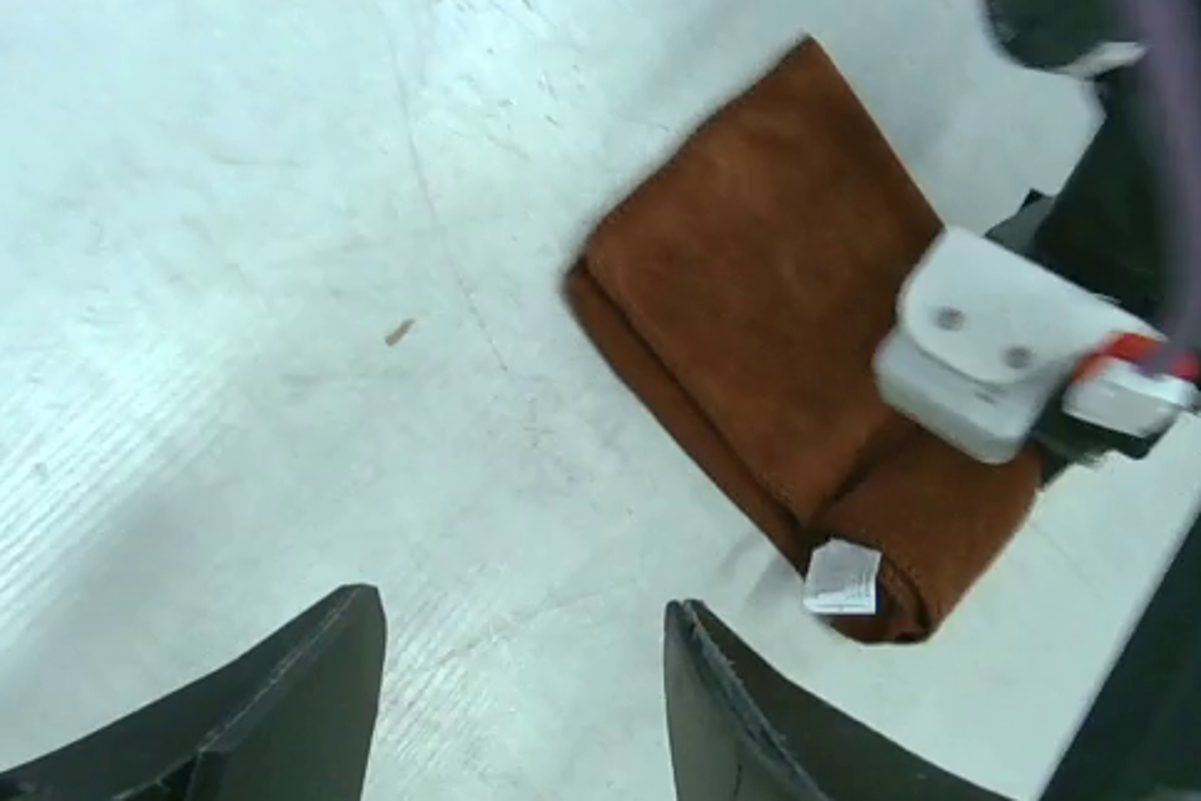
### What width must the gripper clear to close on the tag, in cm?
Approximately 2.5 centimetres.

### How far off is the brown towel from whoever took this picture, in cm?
Approximately 37.0 centimetres.

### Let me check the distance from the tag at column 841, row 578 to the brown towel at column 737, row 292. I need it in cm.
Approximately 11.4 centimetres.

